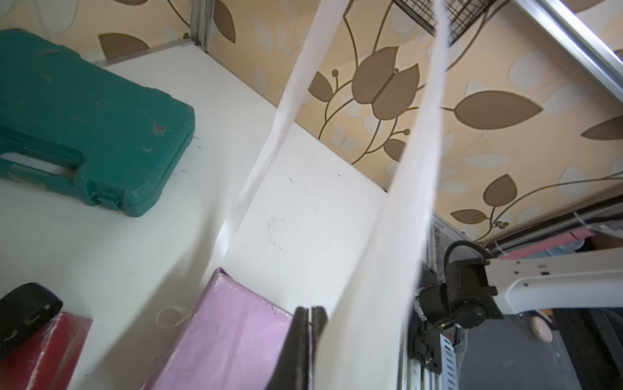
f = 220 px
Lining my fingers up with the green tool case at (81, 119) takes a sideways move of 11.4in to the left.
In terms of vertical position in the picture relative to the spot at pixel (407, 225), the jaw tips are further down.
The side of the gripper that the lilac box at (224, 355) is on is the left.
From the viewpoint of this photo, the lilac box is 8.1in away.
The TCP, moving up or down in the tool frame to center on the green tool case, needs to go 1.7in up.
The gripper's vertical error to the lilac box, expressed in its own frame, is 5.2in down.
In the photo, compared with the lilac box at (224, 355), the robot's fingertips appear higher.
